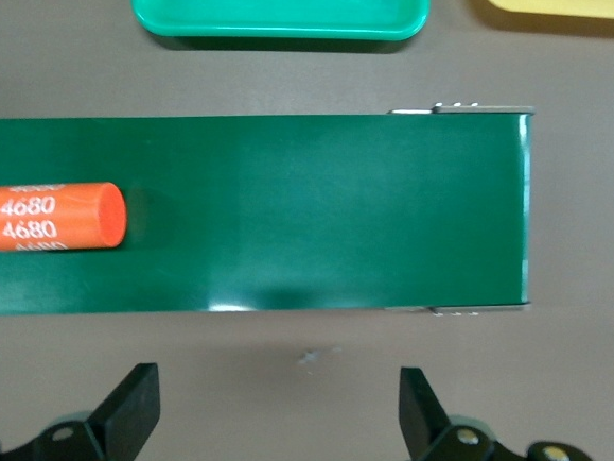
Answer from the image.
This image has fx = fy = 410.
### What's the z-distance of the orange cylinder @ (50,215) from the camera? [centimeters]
It's 26.5 cm away.

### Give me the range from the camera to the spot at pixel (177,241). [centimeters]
I'd estimate 31.4 cm.

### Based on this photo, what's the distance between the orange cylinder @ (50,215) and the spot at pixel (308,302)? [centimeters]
Estimated: 18.7 cm.

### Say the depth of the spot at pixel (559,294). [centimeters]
Around 39.6 cm.

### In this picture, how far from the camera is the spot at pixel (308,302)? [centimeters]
I'd say 31.8 cm.

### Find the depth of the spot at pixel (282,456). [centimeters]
Approximately 40.5 cm.

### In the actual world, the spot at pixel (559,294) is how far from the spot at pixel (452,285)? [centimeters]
Best guess: 15.3 cm.

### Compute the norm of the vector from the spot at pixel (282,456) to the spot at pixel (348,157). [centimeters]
Approximately 29.8 cm.

